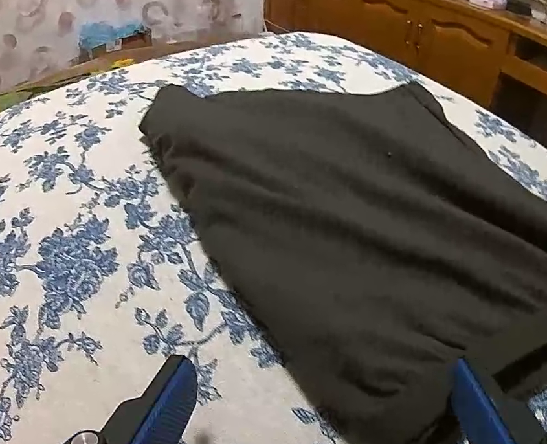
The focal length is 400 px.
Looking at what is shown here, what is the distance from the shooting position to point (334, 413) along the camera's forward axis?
0.418ft

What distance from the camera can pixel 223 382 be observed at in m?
0.139

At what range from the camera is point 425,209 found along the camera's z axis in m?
0.187

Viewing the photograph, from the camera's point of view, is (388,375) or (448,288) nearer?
(388,375)

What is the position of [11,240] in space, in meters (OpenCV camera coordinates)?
(-0.152, 0.006, 0.196)

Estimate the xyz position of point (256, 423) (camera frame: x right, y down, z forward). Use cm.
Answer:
(-0.7, 6.9, 12.7)

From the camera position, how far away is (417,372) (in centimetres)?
12.6

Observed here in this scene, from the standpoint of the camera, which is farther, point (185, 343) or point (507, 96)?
point (507, 96)

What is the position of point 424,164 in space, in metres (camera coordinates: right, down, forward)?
(0.081, -0.032, 0.206)

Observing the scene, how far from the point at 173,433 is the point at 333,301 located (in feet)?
0.276

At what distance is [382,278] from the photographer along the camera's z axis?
164 millimetres

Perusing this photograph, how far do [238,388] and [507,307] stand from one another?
0.388 ft

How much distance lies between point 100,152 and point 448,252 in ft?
0.746

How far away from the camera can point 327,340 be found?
0.141m

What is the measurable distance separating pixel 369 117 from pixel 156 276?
15.8cm

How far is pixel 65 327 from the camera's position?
156 mm

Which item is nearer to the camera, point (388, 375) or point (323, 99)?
point (388, 375)

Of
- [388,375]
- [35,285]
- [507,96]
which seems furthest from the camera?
[507,96]

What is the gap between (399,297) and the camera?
0.156m

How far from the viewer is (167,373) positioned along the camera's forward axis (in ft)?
0.332

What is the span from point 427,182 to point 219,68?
0.254 meters

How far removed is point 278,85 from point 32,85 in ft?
3.857

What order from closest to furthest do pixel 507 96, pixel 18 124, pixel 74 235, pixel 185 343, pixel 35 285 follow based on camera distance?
pixel 185 343 → pixel 35 285 → pixel 74 235 → pixel 18 124 → pixel 507 96
